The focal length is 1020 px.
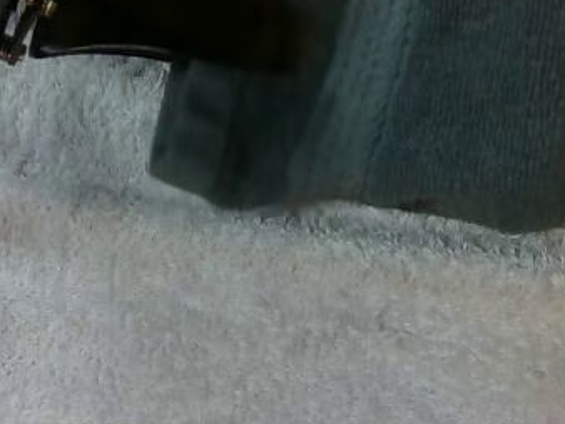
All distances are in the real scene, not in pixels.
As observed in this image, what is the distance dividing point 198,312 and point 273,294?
0.098 ft

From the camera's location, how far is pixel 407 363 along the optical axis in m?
0.338

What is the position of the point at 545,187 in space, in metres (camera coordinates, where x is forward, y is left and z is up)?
(0.326, -0.086, 0.008)

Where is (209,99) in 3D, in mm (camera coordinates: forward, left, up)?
(378, 27, 42)

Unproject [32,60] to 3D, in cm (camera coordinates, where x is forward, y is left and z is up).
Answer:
(41.5, 9.8, 6.0)

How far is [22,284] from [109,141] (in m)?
0.064

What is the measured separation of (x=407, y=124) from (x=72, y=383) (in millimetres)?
157

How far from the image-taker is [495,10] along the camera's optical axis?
0.339 m

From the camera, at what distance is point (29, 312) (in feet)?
1.307

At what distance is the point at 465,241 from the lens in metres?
0.336

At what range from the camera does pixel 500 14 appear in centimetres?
33.8

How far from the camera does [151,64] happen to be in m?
0.393

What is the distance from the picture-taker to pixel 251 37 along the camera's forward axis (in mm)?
350

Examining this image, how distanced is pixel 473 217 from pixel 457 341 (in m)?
0.041

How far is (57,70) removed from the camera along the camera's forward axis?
409 millimetres

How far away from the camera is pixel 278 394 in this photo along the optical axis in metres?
0.354

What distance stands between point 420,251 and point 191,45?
102mm
